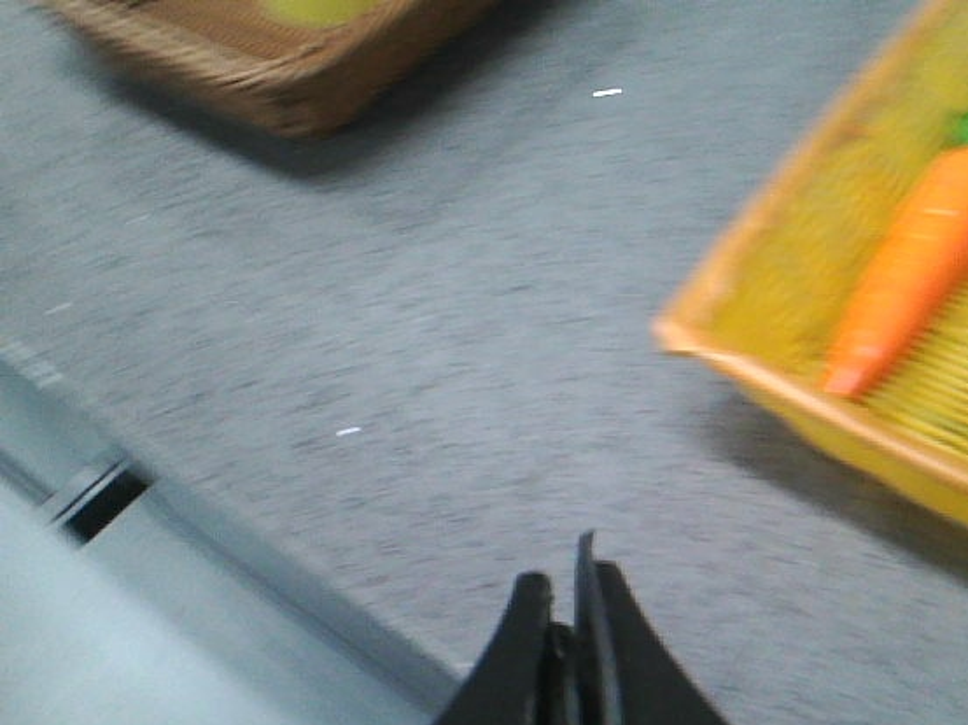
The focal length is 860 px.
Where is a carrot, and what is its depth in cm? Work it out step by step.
Position in the image: (947, 226)
Edges: (882, 245), (949, 290)
Span in pixels = √((949 − 882)² + (290 − 245)²) = 81 px
Actual span ≈ 3.1 cm
Depth = focal length × actual span ÷ span in pixels = 860 × 3.1 ÷ 81 = 32.9 cm
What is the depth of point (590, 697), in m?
0.092
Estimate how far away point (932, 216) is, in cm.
34.6
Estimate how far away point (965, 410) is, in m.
0.327
